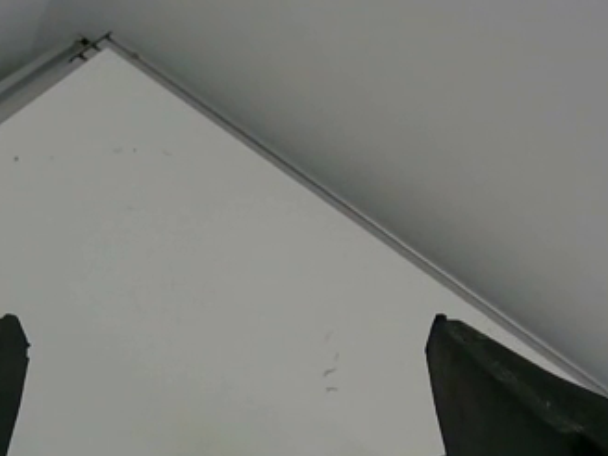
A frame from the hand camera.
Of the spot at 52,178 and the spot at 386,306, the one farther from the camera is the spot at 386,306.
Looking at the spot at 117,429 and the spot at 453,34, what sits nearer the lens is the spot at 117,429.
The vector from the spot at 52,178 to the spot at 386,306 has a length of 335 mm.
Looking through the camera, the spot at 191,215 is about 655 mm away.
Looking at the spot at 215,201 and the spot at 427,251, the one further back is the spot at 427,251.
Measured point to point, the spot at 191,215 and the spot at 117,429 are 232 mm apart.
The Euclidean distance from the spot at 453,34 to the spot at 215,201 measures 285 mm.
